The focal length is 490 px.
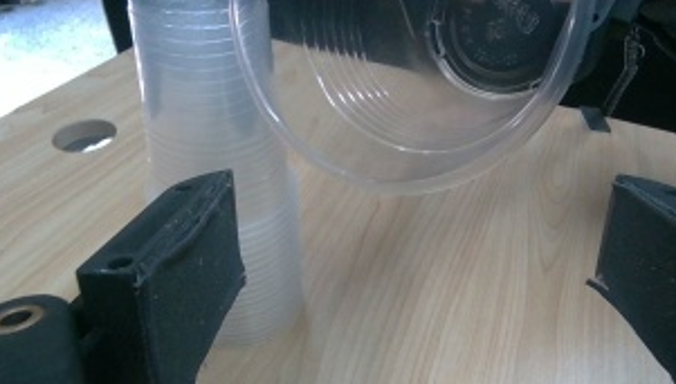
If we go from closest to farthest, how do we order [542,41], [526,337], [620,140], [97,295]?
[97,295], [542,41], [526,337], [620,140]

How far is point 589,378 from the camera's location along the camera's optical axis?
26.4 centimetres

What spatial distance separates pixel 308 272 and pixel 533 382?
5.88 inches

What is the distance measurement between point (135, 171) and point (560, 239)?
33.1cm

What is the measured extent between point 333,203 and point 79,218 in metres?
0.179

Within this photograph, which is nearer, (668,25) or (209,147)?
(209,147)

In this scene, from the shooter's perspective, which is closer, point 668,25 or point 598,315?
point 668,25

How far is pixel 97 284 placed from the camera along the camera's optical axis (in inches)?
2.69

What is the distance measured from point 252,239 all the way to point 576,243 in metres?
0.243

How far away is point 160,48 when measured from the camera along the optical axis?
0.589ft

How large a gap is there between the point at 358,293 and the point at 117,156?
0.239m

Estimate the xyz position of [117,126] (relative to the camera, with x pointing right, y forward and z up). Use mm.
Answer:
(-194, 446, 58)

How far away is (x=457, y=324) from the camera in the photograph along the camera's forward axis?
0.290 m

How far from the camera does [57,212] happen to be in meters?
0.361

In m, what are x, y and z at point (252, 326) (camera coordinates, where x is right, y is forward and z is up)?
(-0.045, 0.267, -0.072)

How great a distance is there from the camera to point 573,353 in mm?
276

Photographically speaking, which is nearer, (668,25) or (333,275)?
(668,25)

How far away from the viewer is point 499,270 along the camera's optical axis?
32.4 cm

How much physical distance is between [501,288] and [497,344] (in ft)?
0.143

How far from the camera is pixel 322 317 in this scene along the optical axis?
29.4 centimetres

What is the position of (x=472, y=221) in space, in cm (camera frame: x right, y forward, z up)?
(10.2, 36.1, -2.2)

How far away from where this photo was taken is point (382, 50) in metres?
0.164

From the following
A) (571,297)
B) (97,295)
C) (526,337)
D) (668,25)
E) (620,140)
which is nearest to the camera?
(97,295)
